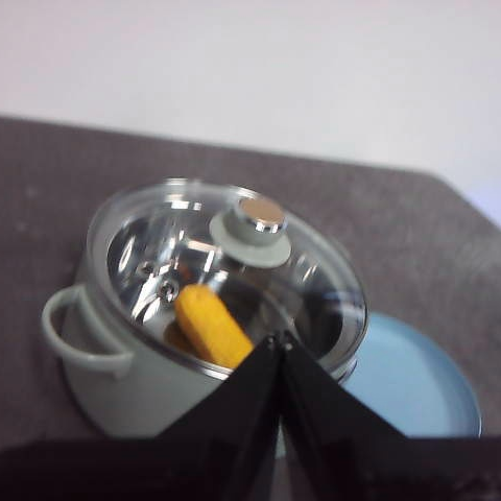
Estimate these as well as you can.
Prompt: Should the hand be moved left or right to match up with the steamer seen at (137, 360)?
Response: Left

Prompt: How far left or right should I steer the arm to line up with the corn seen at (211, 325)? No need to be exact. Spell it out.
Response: Left by two inches

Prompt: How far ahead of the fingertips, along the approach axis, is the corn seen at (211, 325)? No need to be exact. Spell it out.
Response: Nine inches

